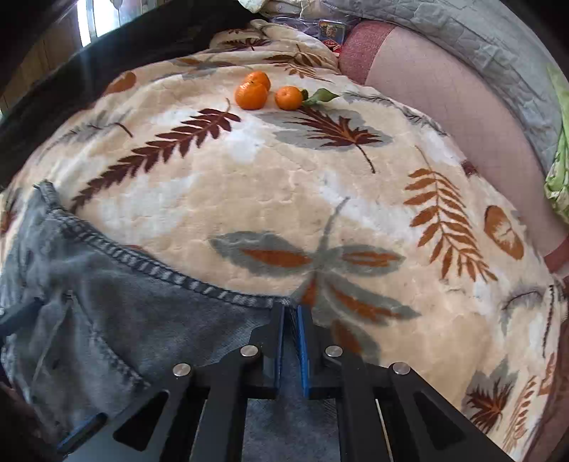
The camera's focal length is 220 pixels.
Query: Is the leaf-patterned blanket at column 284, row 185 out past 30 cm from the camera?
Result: nope
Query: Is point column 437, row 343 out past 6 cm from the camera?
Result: yep
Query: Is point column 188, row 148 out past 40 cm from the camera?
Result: nope
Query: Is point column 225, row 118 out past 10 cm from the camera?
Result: yep
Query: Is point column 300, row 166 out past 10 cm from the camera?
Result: yep
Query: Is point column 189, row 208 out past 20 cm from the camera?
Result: nope
